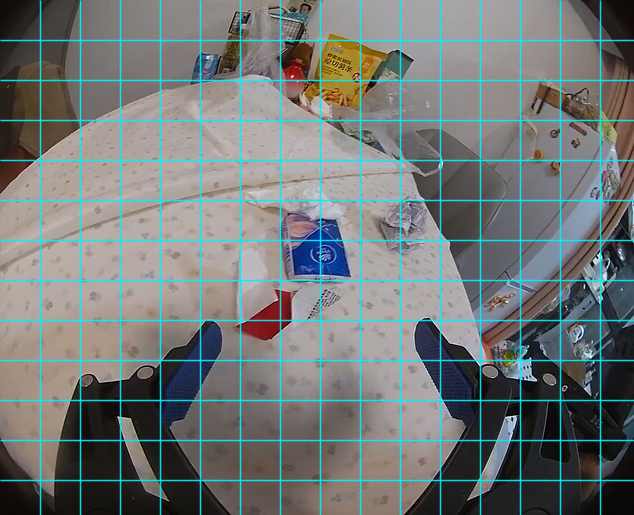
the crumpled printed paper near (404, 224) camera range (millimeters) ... 283
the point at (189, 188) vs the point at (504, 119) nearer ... point at (189, 188)
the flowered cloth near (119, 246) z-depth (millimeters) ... 155
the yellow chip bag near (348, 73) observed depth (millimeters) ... 622
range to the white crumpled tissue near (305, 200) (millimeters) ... 245
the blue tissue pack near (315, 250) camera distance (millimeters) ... 213
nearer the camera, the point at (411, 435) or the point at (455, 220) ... point at (411, 435)
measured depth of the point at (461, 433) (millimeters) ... 153
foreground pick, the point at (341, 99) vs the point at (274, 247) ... point at (274, 247)
